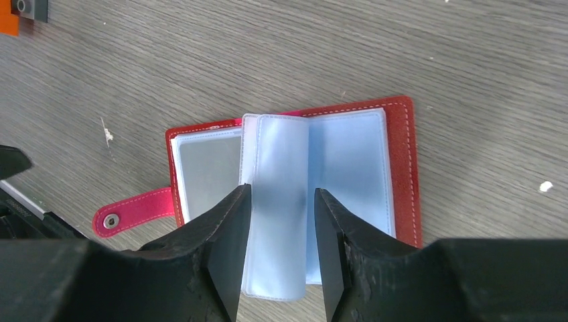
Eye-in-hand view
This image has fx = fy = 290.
Is the snap strap @ (x=130, y=211) nearer to the camera than the loose pocket leaf @ (x=278, y=202), or the other way round?
loose pocket leaf
Of the two, the point at (x=47, y=142) and the point at (x=420, y=221), which one is farther back?
point at (x=47, y=142)
Is it the point at (x=60, y=176) or the point at (x=237, y=72) that's closer to the camera?
point at (x=237, y=72)
How far from the loose pocket leaf @ (x=278, y=202) is the point at (x=237, y=72) in mm? Just the number.
84
